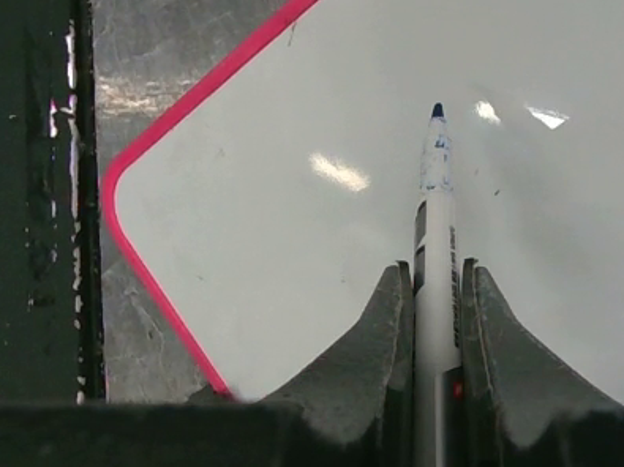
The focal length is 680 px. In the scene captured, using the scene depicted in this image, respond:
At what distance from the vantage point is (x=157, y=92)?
0.319 meters

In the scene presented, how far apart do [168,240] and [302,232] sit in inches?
2.39

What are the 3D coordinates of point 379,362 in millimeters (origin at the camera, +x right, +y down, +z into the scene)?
(9, 17, 89)

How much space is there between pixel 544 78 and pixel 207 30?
18.4 cm

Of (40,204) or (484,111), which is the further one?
(40,204)

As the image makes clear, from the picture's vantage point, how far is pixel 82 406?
0.121 ft

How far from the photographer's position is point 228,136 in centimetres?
24.5

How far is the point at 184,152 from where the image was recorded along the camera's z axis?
0.258 metres

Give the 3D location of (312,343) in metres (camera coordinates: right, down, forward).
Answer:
(0.001, 0.040, 0.257)

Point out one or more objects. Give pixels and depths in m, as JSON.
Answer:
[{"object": "blue marker", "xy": [435, 179], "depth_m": 0.156}]

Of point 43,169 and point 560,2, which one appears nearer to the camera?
point 560,2

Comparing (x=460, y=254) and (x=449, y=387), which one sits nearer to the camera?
(x=449, y=387)

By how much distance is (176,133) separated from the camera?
0.256m

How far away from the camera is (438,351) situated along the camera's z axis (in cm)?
9.3

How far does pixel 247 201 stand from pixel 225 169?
14mm

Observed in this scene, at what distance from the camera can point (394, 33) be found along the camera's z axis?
7.90 inches

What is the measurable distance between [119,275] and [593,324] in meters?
0.204

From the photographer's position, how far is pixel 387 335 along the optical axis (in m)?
0.098
